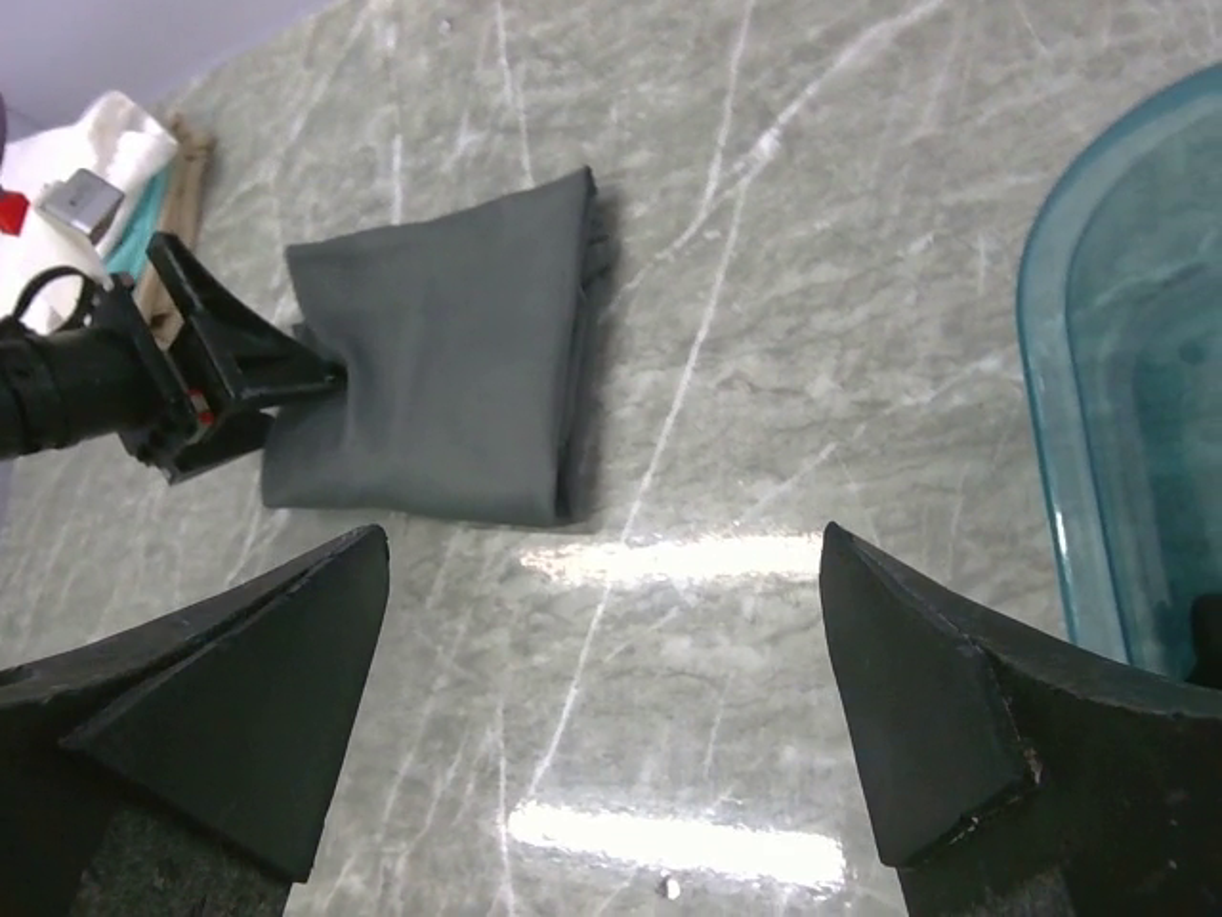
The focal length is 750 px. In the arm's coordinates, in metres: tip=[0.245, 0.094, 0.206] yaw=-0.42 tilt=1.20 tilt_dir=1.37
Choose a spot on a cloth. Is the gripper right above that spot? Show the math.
Cloth: at (455, 323)
Spot straight below the gripper: (845, 609)
Offset right in the picture ≈ -0.203 m
Offset up in the picture ≈ 0.166 m
Picture right, in the arm's axes = (cos(yaw), sin(yaw)) = (cos(-0.42), sin(-0.42)) = (0.913, -0.408)
Picture up, in the arm's axes = (-sin(yaw), cos(yaw)) = (0.408, 0.913)
Move = offset right × picture right + offset up × picture up = -0.203 × (0.913, -0.408) + 0.166 × (0.408, 0.913) = (-0.118, 0.234) m
New position = tip + move = (0.245, 0.094) + (-0.118, 0.234) = (0.127, 0.328) m
Distance to move = √((-0.118)² + 0.234²) = 0.262 m
Lined up (within 0.02 m)? 0.262 ≥ 0.02, so no
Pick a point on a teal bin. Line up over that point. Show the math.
Teal bin: at (1121, 258)
Spot straight below the gripper: (845, 609)
Offset right in the picture ≈ 0.115 m
Offset up in the picture ≈ 0.117 m
Picture right, in the arm's axes = (cos(yaw), sin(yaw)) = (cos(-0.42), sin(-0.42)) = (0.913, -0.408)
Picture up, in the arm's axes = (-sin(yaw), cos(yaw)) = (0.408, 0.913)
Move = offset right × picture right + offset up × picture up = 0.115 × (0.913, -0.408) + 0.117 × (0.408, 0.913) = (0.153, 0.060) m
New position = tip + move = (0.245, 0.094) + (0.153, 0.060) = (0.398, 0.154) m
Distance to move = √(0.153² + 0.060²) = 0.164 m
Lined up before the move (within 0.02 m)? 0.164 ≥ 0.02, so no
